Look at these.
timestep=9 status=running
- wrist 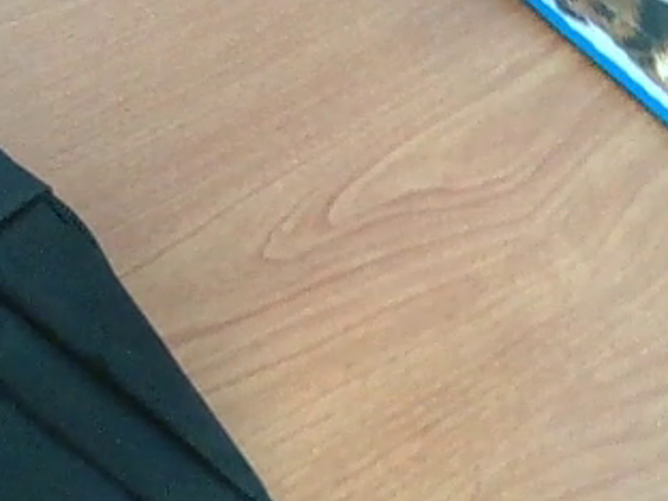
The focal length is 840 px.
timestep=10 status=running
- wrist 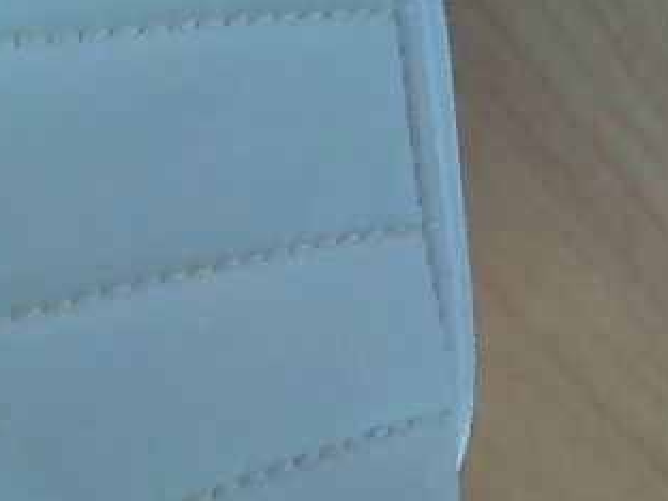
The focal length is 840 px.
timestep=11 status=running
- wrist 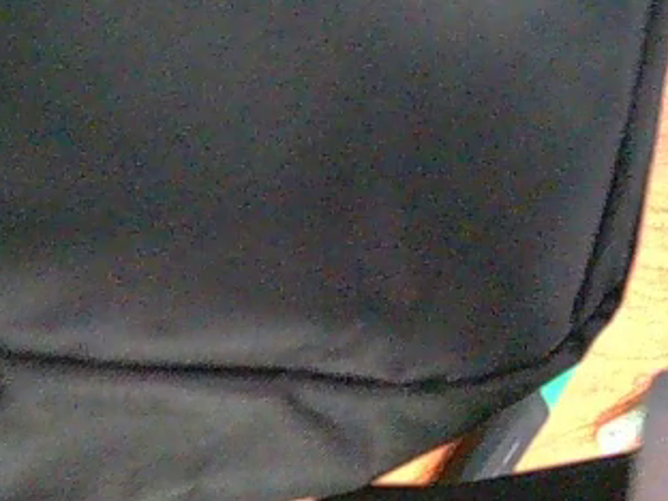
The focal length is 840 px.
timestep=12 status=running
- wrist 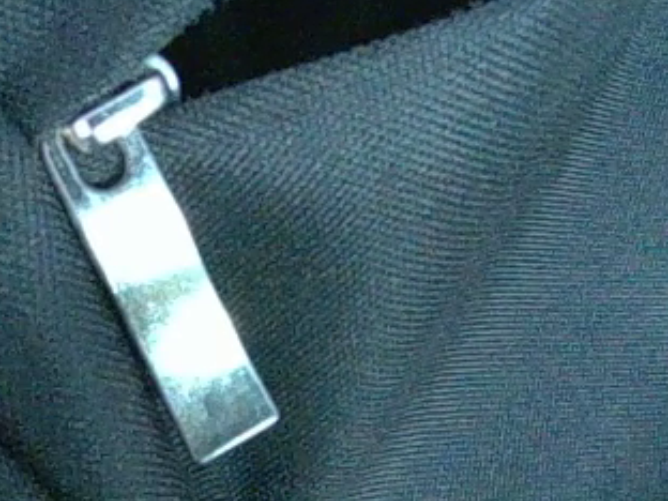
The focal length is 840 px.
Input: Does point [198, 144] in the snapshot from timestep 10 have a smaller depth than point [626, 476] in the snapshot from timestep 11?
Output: Yes.
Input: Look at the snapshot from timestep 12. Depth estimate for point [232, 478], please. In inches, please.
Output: 4 in.
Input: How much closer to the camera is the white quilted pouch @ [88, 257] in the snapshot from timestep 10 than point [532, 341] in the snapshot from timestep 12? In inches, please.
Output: 3 in.
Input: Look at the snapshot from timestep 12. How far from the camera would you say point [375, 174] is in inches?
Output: 5 in.
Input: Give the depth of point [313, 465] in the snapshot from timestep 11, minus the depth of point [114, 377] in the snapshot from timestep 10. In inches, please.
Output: 5 in.
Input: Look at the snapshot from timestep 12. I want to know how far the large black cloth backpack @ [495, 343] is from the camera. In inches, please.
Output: 6 in.
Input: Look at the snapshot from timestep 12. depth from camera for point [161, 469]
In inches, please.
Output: 4 in.
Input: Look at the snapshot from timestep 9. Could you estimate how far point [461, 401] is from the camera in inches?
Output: 11 in.
